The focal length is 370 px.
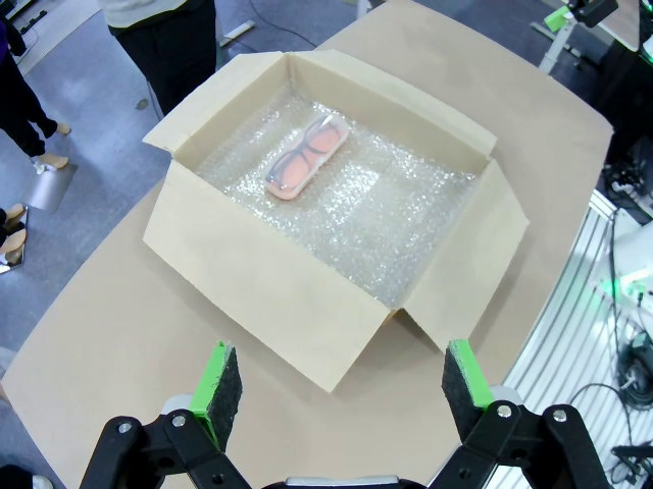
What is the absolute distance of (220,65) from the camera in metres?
1.889

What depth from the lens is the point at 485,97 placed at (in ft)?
2.065

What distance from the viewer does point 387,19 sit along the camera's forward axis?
71.6 centimetres

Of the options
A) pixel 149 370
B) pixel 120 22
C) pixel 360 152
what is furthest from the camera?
pixel 120 22

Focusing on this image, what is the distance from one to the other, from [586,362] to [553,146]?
0.435 metres

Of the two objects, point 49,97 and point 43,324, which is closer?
point 43,324

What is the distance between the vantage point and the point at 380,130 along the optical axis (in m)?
0.557

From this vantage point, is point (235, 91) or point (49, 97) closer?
point (235, 91)

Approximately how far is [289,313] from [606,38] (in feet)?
11.320

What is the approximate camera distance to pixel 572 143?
0.600 m

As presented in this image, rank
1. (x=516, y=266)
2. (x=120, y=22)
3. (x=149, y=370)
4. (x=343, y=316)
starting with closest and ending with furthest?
1. (x=343, y=316)
2. (x=149, y=370)
3. (x=516, y=266)
4. (x=120, y=22)

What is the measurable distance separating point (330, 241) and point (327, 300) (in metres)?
0.123

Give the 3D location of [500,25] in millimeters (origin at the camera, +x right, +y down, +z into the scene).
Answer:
(1239, -1600, 2084)

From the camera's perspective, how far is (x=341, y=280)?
40.2 cm

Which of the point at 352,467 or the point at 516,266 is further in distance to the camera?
the point at 516,266

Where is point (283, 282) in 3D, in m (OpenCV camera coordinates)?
(-0.050, 0.037, 0.425)

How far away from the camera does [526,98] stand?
2.087 feet

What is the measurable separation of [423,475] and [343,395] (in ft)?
0.515

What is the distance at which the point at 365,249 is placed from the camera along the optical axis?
508 millimetres

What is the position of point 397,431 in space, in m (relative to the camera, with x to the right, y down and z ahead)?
(0.092, 0.235, 0.434)

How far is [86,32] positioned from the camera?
7.016ft

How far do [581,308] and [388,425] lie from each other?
0.502 m

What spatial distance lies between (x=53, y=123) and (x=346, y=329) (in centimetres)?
217.9
